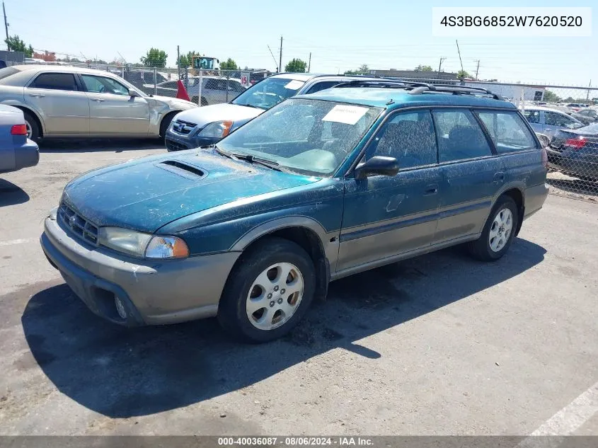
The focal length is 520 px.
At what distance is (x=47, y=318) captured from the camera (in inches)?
151

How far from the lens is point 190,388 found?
10.5ft

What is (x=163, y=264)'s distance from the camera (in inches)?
124

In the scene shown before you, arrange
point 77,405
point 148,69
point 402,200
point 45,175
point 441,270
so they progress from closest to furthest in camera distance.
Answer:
1. point 77,405
2. point 402,200
3. point 441,270
4. point 45,175
5. point 148,69

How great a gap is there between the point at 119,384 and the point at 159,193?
1242 mm

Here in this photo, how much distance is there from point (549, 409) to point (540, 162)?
3507 millimetres

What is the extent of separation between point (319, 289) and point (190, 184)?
1262 mm

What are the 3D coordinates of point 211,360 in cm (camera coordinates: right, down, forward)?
(-58, 91, 350)

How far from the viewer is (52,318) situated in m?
3.85

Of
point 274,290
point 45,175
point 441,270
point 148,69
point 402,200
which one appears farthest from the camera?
point 148,69

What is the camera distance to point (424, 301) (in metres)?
4.71

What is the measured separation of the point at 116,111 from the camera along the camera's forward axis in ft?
35.7

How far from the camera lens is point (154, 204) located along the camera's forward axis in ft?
11.2

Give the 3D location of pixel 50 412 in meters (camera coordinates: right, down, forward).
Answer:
(-1.36, 1.03, 2.88)

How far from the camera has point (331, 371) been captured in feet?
11.5

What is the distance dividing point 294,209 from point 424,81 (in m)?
10.2

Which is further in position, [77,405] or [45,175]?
[45,175]

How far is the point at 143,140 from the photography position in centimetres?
1246

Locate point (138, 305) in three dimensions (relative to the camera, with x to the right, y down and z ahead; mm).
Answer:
(-970, 491, 3168)

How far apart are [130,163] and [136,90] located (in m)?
7.89

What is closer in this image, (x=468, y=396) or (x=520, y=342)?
(x=468, y=396)

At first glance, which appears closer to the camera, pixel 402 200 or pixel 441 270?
pixel 402 200

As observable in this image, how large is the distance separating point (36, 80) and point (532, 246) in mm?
9177
